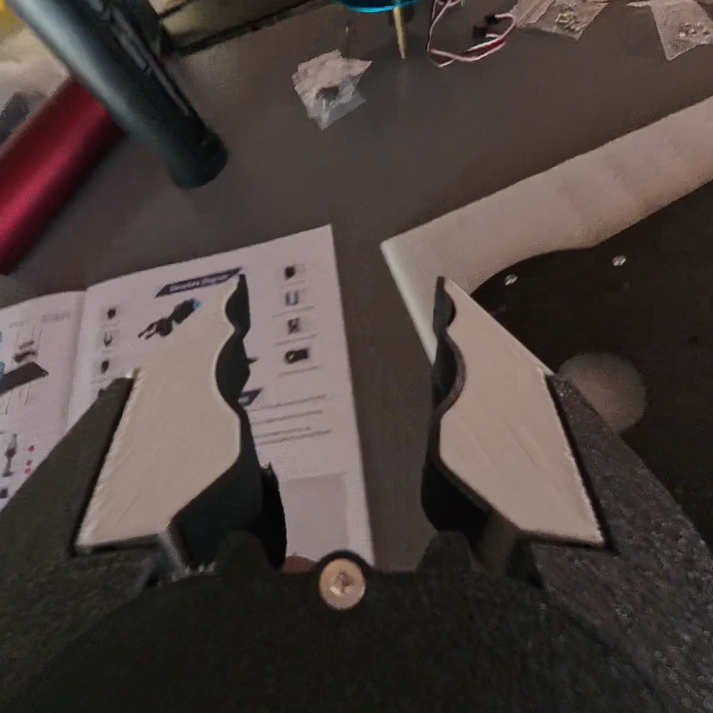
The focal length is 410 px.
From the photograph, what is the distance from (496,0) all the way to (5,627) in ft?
1.49

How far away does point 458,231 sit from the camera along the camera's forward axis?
0.855ft

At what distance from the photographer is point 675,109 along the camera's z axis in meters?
0.25

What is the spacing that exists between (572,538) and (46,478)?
84mm

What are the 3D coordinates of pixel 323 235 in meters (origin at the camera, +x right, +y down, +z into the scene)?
(-0.025, -0.090, 0.288)

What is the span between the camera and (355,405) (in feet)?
0.81

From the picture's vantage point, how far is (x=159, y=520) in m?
0.06

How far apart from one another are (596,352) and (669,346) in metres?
0.03

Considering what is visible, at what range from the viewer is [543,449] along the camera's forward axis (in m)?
0.08

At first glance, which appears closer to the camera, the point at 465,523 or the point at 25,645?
the point at 25,645

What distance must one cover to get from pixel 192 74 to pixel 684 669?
1.659 feet

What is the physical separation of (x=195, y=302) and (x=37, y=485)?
24.6 cm

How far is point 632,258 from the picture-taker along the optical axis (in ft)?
0.72

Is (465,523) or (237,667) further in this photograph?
(465,523)

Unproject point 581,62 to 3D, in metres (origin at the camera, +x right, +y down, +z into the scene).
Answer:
(0.161, -0.213, 0.279)

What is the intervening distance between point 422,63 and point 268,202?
0.17 metres

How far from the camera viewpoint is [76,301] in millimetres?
323

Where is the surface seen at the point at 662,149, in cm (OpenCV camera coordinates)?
(18.6, -12.8, 24.3)

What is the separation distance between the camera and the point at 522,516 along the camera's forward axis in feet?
0.22

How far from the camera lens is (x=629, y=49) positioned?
0.27m
